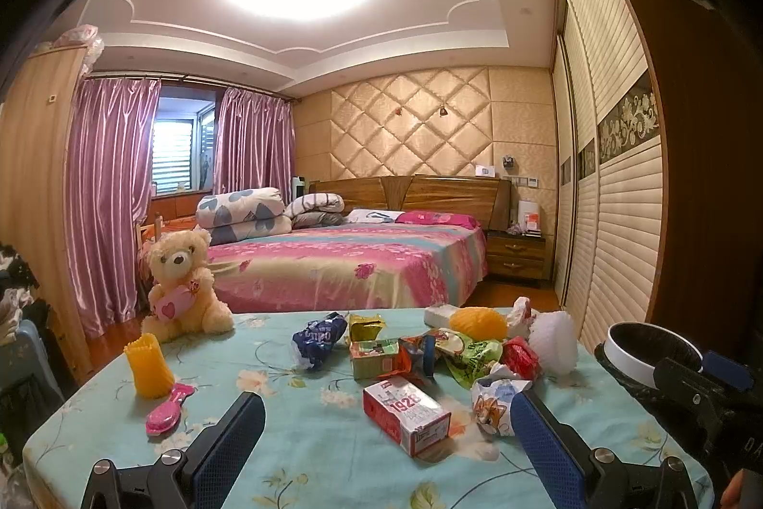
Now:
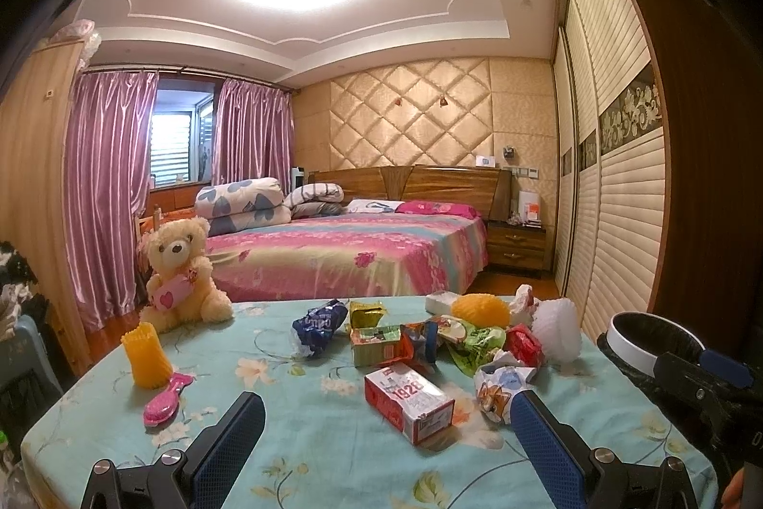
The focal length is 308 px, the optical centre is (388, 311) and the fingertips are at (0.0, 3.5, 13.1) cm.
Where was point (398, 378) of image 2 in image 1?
[396, 391]
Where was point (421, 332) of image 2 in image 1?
[419, 346]
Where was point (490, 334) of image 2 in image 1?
[487, 347]
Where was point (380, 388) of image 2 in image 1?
[378, 401]
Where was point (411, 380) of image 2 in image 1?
[408, 393]
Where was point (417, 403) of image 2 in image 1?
[414, 415]
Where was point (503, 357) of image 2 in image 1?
[500, 370]
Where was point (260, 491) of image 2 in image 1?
[261, 500]
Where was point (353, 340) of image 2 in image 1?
[353, 353]
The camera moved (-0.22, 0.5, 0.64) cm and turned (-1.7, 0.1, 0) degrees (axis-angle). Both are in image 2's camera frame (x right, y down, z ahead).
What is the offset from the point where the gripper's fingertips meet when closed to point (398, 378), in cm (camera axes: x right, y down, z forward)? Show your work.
Same point in image 1: (396, 391)
Lens distortion: small
Corrected for the turn = (396, 391) rotated by (1.7, -0.1, 0) degrees = (395, 381)
Parallax in x = 395 - 398 = -3 px, too small to triangulate
Depth by eye ≈ 29.1 cm
Right of the camera ≈ 1.0 cm
Down from the camera ≈ 6.5 cm
Offset = (right, down, depth) - fingertips = (1.0, 6.5, 29.1) - (0.0, 3.5, 13.1) = (1.0, 3.0, 16.0) cm
Between the fingers? no
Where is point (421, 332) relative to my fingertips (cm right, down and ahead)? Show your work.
Same point in image 1: (419, 346)
Lens distortion: small
Corrected for the turn = (419, 346) rotated by (1.7, -0.1, 0) degrees = (418, 337)
Parallax in y = 337 - 332 = 5 px, too small to triangulate
Depth by eye ≈ 36.2 cm
Right of the camera = (x - centre x) * depth / focal length = (421 - 388) * 36.2 / 308 = 3.9 cm
Down from the camera = (y - centre y) * depth / focal length = (332 - 311) * 36.2 / 308 = 2.5 cm
Offset = (right, down, depth) - fingertips = (3.9, 2.5, 36.2) - (0.0, 3.5, 13.1) = (3.9, -1.0, 23.1) cm
Between the fingers? no
